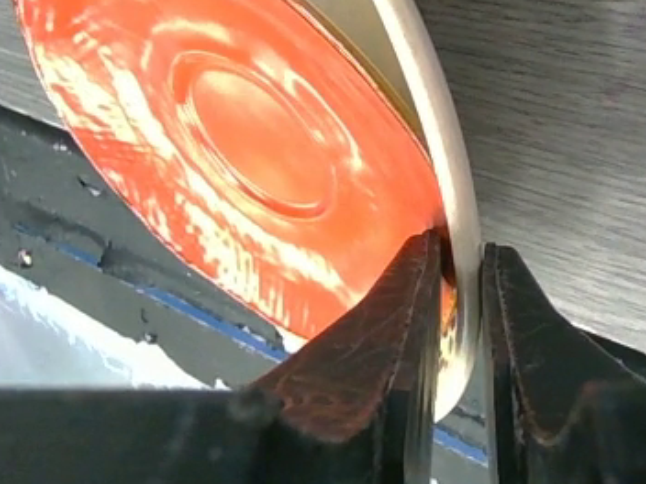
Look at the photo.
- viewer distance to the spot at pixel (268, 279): 8.2 inches
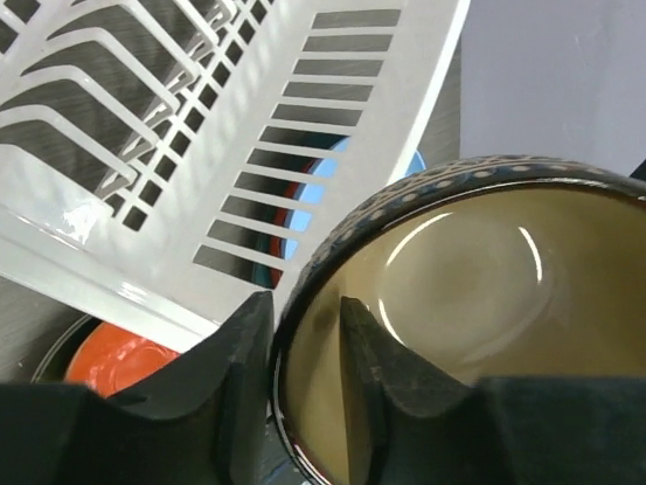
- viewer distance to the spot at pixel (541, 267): 6.6 inches
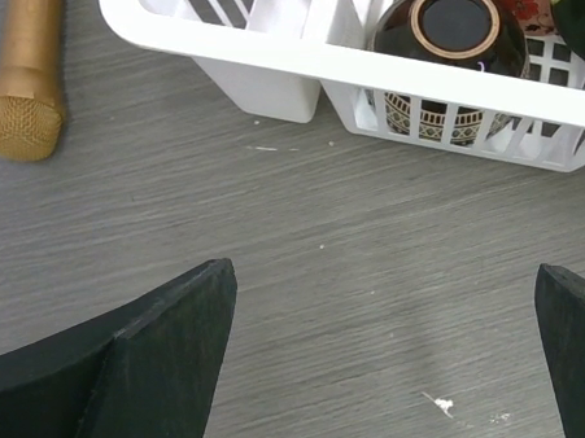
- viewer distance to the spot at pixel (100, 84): 17.2 inches
